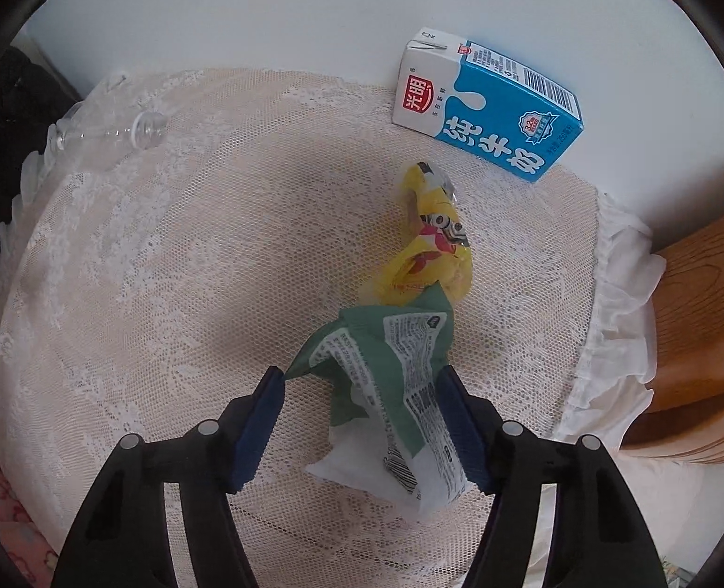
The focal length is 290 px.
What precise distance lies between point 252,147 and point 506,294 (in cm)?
19.3

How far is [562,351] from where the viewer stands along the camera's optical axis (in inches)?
5.54

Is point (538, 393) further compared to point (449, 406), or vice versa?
point (538, 393)

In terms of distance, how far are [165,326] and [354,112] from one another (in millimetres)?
195

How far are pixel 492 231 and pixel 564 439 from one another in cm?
13.6

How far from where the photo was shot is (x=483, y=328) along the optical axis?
145mm

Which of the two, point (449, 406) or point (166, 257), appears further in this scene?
point (166, 257)

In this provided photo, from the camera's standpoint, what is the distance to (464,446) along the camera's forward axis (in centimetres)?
7.9

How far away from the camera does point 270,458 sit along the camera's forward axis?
0.13m

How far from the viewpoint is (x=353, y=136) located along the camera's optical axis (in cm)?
17.8

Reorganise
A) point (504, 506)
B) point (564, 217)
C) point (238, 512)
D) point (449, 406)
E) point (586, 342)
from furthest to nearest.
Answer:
point (564, 217) > point (586, 342) > point (238, 512) > point (449, 406) > point (504, 506)

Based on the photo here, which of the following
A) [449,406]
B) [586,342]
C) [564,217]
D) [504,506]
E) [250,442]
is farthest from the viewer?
[564,217]

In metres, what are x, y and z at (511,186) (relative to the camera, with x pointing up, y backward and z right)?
(0.074, -0.169, 0.102)

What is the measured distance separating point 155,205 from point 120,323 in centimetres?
8.9

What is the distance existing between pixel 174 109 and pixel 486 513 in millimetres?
408

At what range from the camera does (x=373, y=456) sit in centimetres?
10.4

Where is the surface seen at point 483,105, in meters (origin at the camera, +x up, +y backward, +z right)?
(0.116, -0.137, 0.074)

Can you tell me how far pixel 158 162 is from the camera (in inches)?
7.01

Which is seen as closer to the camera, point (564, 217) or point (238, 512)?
point (238, 512)

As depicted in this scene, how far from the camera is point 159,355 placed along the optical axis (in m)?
0.14

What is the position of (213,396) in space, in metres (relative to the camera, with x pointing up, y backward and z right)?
(-0.055, -0.134, -0.080)

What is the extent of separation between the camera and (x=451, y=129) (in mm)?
165

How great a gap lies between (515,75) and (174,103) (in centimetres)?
30.3
